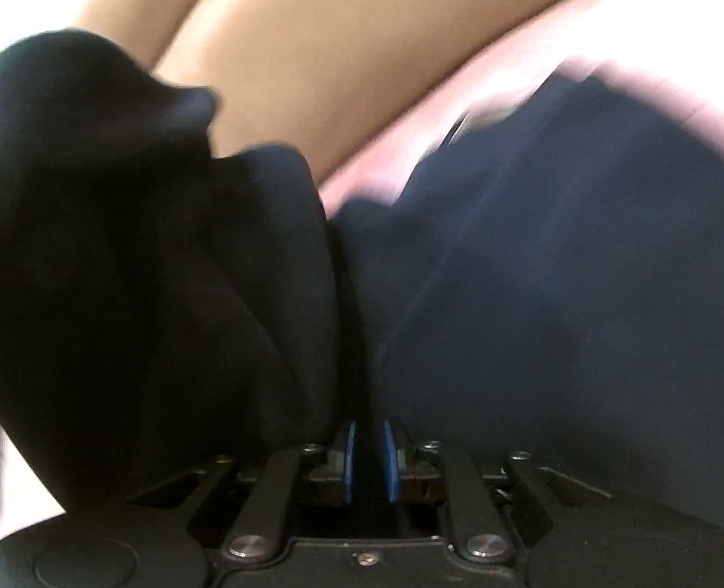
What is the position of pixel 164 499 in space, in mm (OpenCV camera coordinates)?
(-43, 43, 71)

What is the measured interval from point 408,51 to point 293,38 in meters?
0.144

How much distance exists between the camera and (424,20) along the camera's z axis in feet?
1.327

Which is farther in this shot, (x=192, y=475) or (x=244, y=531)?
(x=192, y=475)

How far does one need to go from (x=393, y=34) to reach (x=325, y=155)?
0.188m

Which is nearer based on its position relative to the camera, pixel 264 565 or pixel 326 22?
pixel 264 565

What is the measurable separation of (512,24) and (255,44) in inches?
12.79

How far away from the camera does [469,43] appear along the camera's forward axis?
418 millimetres

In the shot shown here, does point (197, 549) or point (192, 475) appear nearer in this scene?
point (197, 549)

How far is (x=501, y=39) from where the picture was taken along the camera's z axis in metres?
0.415

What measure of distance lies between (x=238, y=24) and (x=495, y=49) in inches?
13.00

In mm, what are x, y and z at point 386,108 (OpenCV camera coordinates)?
(30, -240, 482)

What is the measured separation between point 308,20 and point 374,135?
0.181m

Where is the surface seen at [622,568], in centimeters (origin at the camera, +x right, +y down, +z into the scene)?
(3.9, 4.0, 4.0)

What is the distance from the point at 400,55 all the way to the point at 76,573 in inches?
20.81

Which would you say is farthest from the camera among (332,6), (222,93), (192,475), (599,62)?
(222,93)

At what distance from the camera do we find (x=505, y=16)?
38.8 centimetres

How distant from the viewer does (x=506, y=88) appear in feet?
1.140

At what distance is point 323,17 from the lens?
415 mm

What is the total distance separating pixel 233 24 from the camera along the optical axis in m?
0.433

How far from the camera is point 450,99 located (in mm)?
426

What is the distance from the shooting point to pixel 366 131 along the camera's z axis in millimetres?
503

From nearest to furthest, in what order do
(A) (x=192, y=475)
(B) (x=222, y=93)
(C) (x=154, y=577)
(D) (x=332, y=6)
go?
(C) (x=154, y=577) → (A) (x=192, y=475) → (D) (x=332, y=6) → (B) (x=222, y=93)
